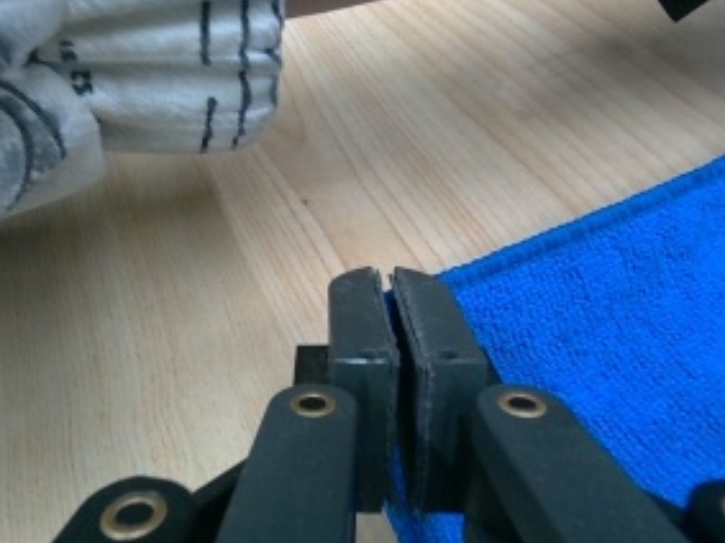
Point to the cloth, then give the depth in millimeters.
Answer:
(690, 280), 155 millimeters

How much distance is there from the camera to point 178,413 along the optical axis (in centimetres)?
13.9

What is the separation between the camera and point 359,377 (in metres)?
0.077

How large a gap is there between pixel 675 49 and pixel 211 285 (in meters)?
0.188

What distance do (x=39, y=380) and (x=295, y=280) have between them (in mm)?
75

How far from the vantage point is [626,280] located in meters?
0.156

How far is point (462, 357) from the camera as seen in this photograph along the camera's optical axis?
0.077m

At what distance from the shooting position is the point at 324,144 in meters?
0.192

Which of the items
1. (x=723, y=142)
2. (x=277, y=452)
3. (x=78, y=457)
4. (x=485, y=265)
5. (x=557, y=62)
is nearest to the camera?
(x=277, y=452)

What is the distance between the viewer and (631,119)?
0.192 metres

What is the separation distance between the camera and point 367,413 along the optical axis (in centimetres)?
7.8

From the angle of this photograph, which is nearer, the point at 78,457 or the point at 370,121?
the point at 78,457

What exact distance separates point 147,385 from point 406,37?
165mm

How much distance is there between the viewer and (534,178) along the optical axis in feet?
0.586

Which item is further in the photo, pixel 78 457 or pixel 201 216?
pixel 201 216

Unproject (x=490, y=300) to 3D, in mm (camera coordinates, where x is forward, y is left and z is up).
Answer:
(148, -33, -8)

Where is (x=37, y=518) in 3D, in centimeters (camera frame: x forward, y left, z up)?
(12.6, 7.7, -5.8)

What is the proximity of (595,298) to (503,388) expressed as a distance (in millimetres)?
90
